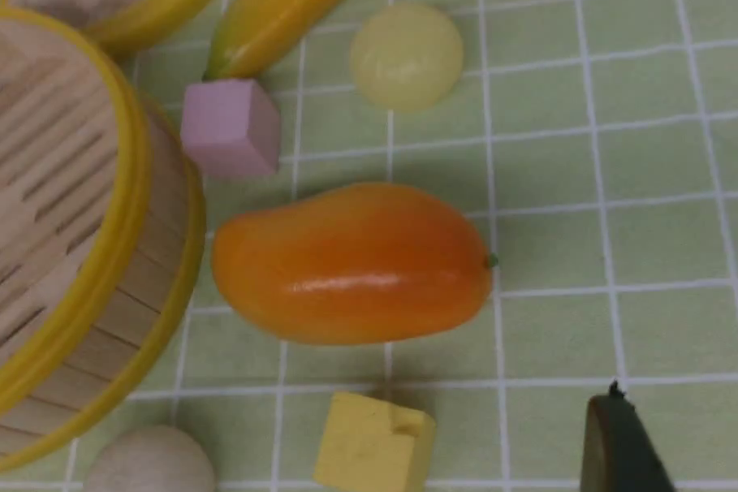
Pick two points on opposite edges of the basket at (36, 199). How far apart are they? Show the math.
Physical size ≈ 20.9 cm
Edge pixels: (36, 14), (36, 457)
Apparent size = 457 − 14 = 443 px
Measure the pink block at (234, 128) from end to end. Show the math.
Physical size ≈ 4.8 cm
Edge pixels: (180, 128), (279, 128)
Apparent size = 279 − 180 = 99 px
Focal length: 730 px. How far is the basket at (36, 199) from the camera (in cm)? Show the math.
Distance from the camera = focal length × physical size ÷ apparent size = 730 × 20.9 ÷ 443 = 34.4 cm
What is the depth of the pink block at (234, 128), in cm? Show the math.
Distance from the camera = focal length × physical size ÷ apparent size = 730 × 4.8 ÷ 99 = 35.4 cm
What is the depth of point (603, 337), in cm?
30.6
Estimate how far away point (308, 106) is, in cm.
37.9
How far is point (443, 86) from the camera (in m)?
0.354
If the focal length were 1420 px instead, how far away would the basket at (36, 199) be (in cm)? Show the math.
Distance from the camera = focal length × physical size ÷ apparent size = 1420 × 20.9 ÷ 443 = 67.0 cm
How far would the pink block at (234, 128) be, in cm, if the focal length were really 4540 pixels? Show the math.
Distance from the camera = focal length × physical size ÷ apparent size = 4540 × 4.8 ÷ 99 = 220.1 cm
